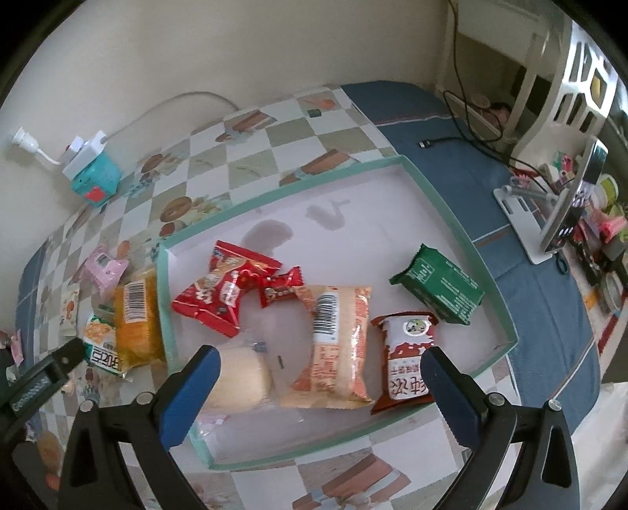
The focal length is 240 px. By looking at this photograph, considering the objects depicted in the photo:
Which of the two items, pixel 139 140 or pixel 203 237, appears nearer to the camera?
pixel 203 237

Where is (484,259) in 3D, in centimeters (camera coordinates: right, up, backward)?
(17.8, 1.8, -21.5)

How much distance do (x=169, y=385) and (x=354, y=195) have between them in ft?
0.796

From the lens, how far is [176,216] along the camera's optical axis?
0.887 ft

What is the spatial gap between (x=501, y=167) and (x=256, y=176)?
36.2cm

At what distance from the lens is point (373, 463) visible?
15.5 centimetres

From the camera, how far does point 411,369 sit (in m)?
0.160

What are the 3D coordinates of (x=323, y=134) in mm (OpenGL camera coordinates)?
(8, 202, -300)

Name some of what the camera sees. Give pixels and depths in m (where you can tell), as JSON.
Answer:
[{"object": "red-and-white packet", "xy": [406, 357], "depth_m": 0.164}, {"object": "red packet", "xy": [220, 294], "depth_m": 0.180}, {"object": "orange-striped packet", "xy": [337, 345], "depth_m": 0.158}, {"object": "black cable", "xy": [463, 133]}, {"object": "white stand", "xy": [523, 225]}, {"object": "green packet", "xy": [439, 290], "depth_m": 0.179}]

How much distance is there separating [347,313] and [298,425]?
0.343ft

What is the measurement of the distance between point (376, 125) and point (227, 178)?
0.229 metres

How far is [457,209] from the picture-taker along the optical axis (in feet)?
0.787

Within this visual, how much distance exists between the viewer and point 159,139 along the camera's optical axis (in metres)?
0.336

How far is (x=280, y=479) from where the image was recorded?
155 mm

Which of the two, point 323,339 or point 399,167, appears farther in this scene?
point 399,167

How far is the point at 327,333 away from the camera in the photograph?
0.161 metres

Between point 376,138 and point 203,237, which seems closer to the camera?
point 203,237

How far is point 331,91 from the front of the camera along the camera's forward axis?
1.106ft
